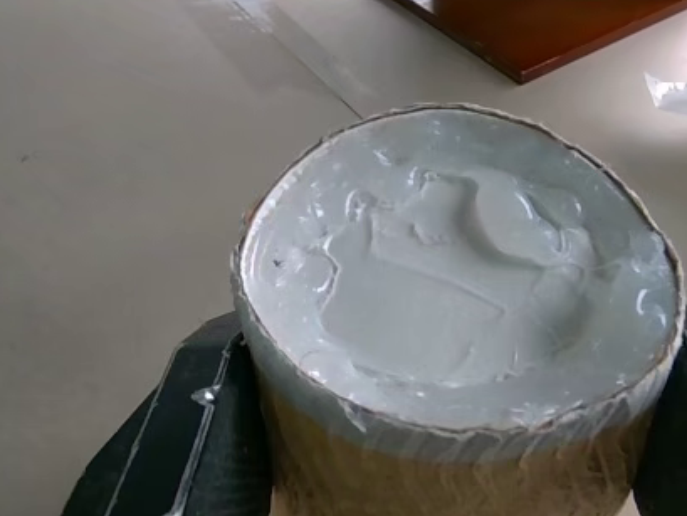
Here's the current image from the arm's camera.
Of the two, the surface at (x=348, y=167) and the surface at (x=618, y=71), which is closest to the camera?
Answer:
In this photo, of the surface at (x=348, y=167) and the surface at (x=618, y=71), the one closer to the camera is the surface at (x=348, y=167).
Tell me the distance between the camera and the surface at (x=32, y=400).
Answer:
The distance between the camera and the surface at (x=32, y=400) comes out to 26.0 cm.
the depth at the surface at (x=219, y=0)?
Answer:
As far as I can tell, the surface at (x=219, y=0) is 46.8 cm from the camera.
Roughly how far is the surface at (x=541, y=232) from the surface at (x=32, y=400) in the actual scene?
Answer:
As the crow flies, the surface at (x=541, y=232) to the surface at (x=32, y=400) is 23.6 cm.
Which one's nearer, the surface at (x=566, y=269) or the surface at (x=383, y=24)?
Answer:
Depth-wise, of the surface at (x=566, y=269) and the surface at (x=383, y=24), the nearer is the surface at (x=566, y=269).
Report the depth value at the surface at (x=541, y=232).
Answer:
The z-distance from the camera to the surface at (x=541, y=232) is 8.1 cm.
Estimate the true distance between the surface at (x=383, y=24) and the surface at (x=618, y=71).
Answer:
From the surface at (x=383, y=24) to the surface at (x=618, y=71) it is 15.2 cm.
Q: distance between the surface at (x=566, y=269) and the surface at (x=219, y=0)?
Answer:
From the surface at (x=566, y=269) to the surface at (x=219, y=0) it is 44.7 cm.
